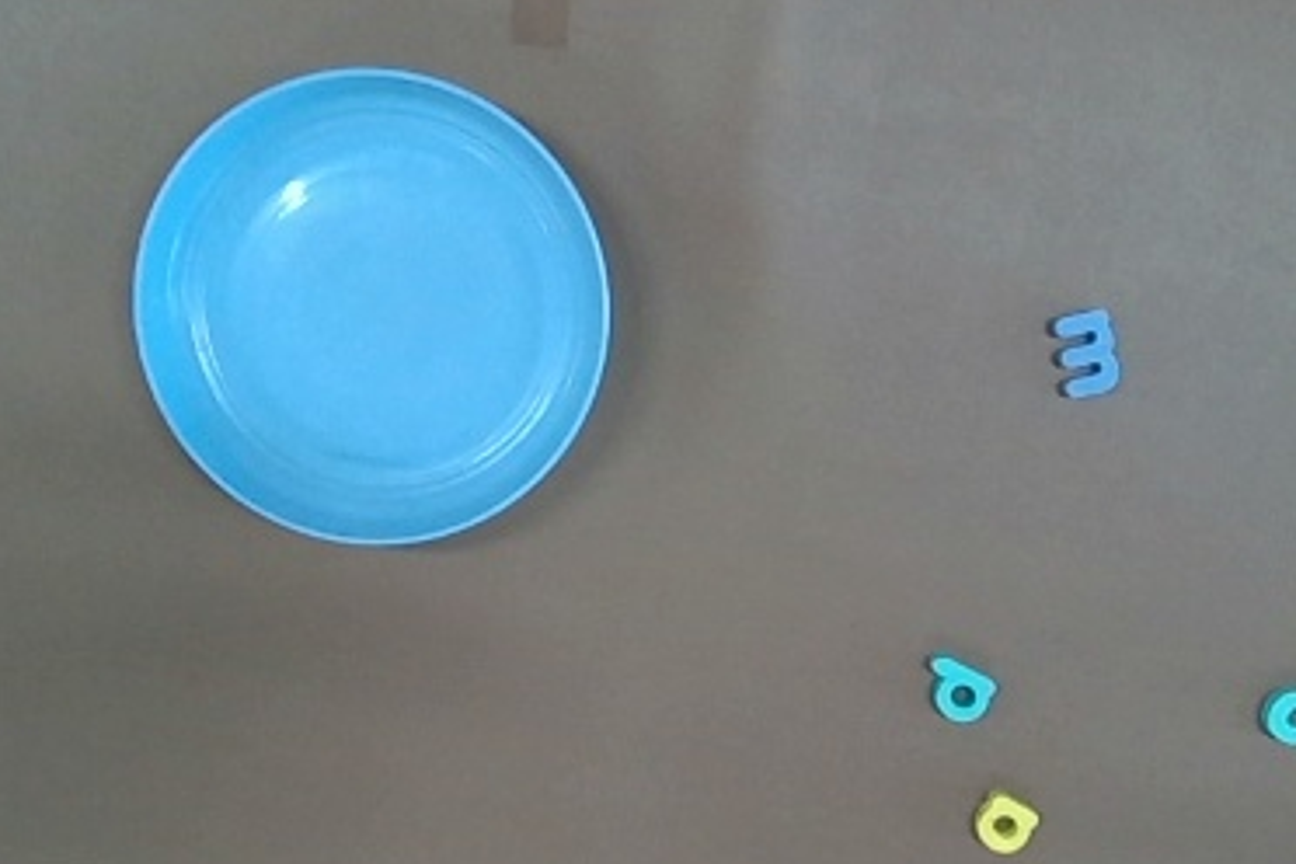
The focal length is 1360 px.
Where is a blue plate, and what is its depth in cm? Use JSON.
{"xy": [371, 304], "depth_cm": 58.2}
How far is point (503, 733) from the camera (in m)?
0.617
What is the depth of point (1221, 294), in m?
0.590
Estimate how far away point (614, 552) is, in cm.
60.5
